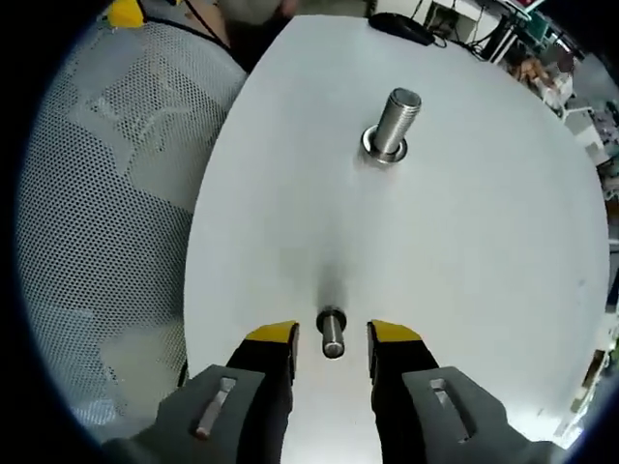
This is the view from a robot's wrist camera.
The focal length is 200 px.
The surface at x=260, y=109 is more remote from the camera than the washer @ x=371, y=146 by 2.6 centimeters.
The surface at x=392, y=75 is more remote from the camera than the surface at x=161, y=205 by 3.7 centimeters.
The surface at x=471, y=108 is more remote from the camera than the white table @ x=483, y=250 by 2.9 centimeters.
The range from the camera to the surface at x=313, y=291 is 13.9 centimeters.
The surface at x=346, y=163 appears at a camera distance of 15.5 centimeters.
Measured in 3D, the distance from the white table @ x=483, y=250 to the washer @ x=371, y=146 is 13.4 centimeters.
